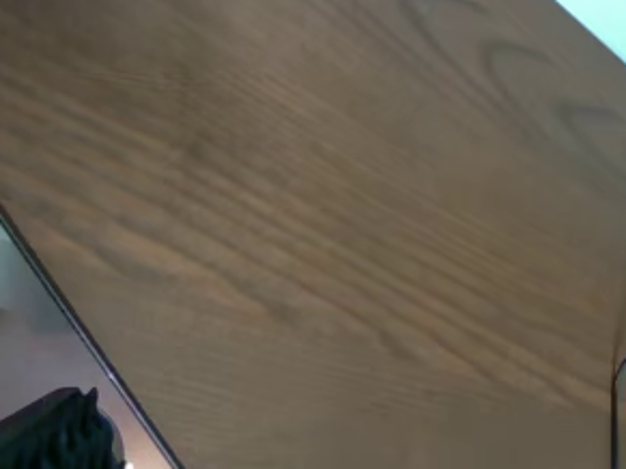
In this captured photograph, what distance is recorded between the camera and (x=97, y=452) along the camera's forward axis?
0.10m

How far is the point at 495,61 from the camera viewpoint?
1.757 ft

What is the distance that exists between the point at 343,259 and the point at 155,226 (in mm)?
114

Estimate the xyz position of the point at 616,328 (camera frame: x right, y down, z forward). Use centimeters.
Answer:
(26.7, 8.4, 58.7)

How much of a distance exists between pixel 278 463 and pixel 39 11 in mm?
250

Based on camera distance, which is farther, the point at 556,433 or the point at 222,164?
the point at 556,433

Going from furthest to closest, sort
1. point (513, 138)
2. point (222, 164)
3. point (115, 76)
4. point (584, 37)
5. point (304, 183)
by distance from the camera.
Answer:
1. point (584, 37)
2. point (513, 138)
3. point (304, 183)
4. point (222, 164)
5. point (115, 76)

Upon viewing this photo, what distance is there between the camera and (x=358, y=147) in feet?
1.45

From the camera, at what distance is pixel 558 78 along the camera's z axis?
58.6 cm

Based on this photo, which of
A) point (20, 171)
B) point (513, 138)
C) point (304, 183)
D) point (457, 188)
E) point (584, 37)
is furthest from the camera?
point (584, 37)

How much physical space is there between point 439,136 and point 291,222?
14.4 cm

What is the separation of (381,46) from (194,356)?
0.767 ft

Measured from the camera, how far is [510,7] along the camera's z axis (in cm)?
55.7

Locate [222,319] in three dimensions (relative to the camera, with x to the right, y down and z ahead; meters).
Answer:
(-0.044, 0.042, 0.374)

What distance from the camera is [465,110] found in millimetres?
506

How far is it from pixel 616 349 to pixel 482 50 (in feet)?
0.93

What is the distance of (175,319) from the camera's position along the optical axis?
360 mm

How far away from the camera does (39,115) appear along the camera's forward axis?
1.101 ft

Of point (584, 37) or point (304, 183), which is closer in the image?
point (304, 183)

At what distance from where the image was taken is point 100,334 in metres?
0.34

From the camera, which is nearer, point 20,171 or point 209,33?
point 20,171

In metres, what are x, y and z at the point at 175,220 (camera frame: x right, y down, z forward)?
(-0.066, -0.008, 0.366)

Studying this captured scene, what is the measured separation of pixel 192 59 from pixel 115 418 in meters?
0.18
